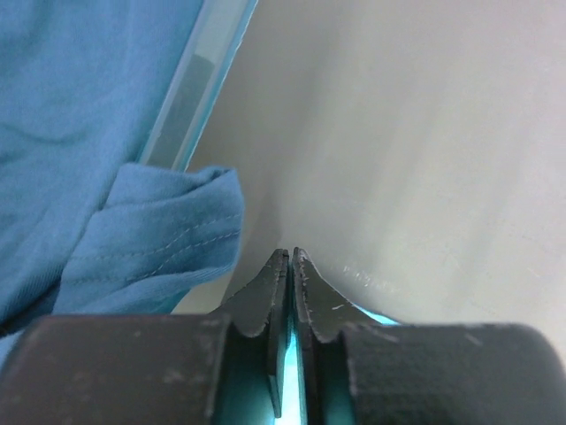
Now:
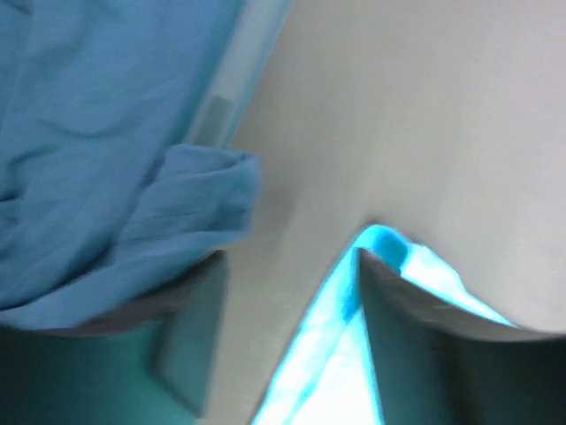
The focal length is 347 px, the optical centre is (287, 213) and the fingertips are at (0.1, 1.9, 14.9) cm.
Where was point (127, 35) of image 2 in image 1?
[90, 22]
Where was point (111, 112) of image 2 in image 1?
[75, 115]
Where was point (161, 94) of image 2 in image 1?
[123, 94]
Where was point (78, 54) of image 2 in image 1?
[37, 46]
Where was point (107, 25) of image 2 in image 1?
[66, 10]
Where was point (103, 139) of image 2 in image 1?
[67, 145]
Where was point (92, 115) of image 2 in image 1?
[55, 118]
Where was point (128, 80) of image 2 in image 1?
[92, 76]
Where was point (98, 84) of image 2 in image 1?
[60, 81]
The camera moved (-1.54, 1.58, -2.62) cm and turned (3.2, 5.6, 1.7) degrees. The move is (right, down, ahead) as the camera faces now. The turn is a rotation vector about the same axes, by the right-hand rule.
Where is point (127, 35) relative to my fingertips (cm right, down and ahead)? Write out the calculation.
Same point in image 1: (90, 22)
Lens distortion: small
Without the rotation = (90, 22) rotated by (-3.2, -5.6, -1.7) degrees = (43, 42)
Shift in x = 43 - 127 = -84 px
Pixels from centre = 43 - 287 = -244 px
Depth = (focal length · move right - pixels from centre · move ahead) / shift = (347 · (-1.54) - (-244) · (-2.62)) / (-84) = (-534.38 - 639.28) / (-84) = -1173.66 / (-84) = 14.0 cm
Right of the camera = (x - centre x) · depth / focal length = (127 - 287) · 14.0 / 347 = -6.5 cm
Down from the camera = (y - centre y) · depth / focal length = (35 - 213) · 14.0 / 347 = -7.2 cm
From the fingertips = (right, down, depth) - fingertips = (-6.5, -7.2, 14.0) - (0.1, 1.9, 14.9) = (-6.6, -9.1, -0.9) cm
Would closing now pinch that exact spot? no
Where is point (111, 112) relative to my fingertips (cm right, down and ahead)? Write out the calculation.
Same point in image 1: (75, 115)
Lens distortion: small
Without the rotation = (75, 115) rotated by (-3.2, -5.6, -1.7) degrees = (26, 137)
Shift in x = 26 - 111 = -85 px
Pixels from centre = 26 - 287 = -261 px
Depth = (focal length · move right - pixels from centre · move ahead) / shift = (347 · (-1.54) - (-261) · (-2.62)) / (-85) = (-534.38 - 683.82) / (-85) = -1218.2 / (-85) = 14.3 cm
Right of the camera = (x - centre x) · depth / focal length = (111 - 287) · 14.3 / 347 = -7.3 cm
Down from the camera = (y - centre y) · depth / focal length = (112 - 213) · 14.3 / 347 = -4.2 cm
From the fingertips = (right, down, depth) - fingertips = (-7.3, -4.2, 14.3) - (0.1, 1.9, 14.9) = (-7.4, -6.1, -0.6) cm
Would closing now pinch that exact spot? no
